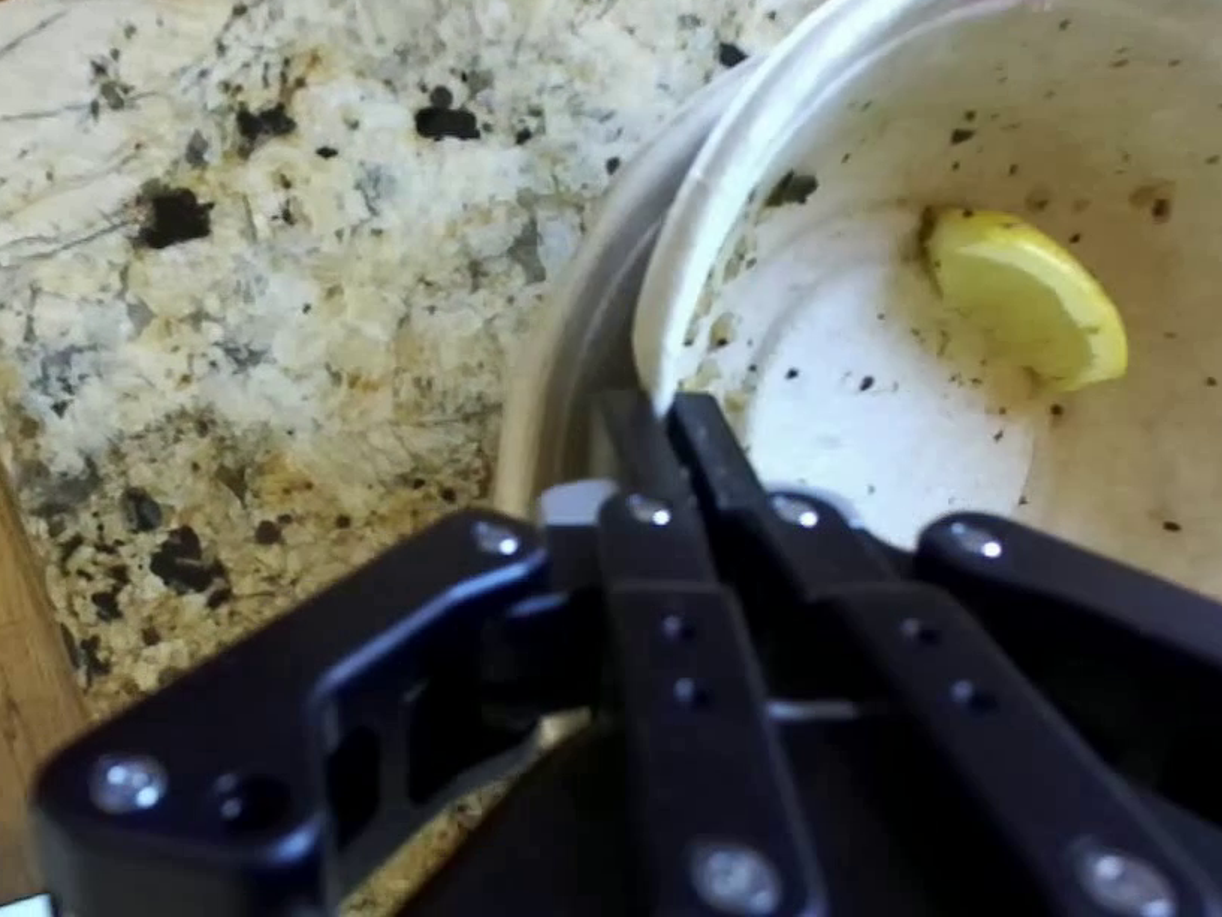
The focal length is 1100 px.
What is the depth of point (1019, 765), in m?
0.079
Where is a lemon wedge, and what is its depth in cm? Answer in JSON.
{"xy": [1046, 286], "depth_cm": 22.4}
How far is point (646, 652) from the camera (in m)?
0.094
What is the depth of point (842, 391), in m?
0.247
